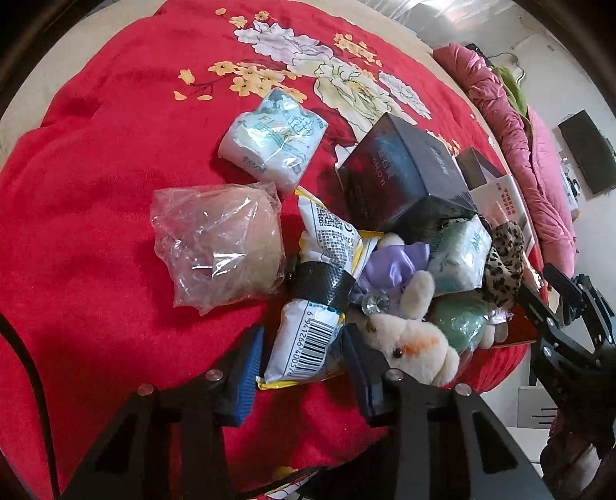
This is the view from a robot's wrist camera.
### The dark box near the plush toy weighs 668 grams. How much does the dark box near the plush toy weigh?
The dark box near the plush toy weighs 668 grams.

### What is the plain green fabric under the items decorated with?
The fabric is red rather than plain green, and it is decorated with pale and yellow flowers.

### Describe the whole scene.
A wide-angle view shows a red floral cloth spread out with wrapped packets, a dark box and a plush toy on it. Dark gripper fingers with blue on them reach in from the bottom around a packet with a barcode. Puffy pink fabric and other clutter are visible toward the upper right.

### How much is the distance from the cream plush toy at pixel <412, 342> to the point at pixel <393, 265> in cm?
4.3cm

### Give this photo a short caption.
A gripper reaches toward a packet among assorted items on a red floral cloth.

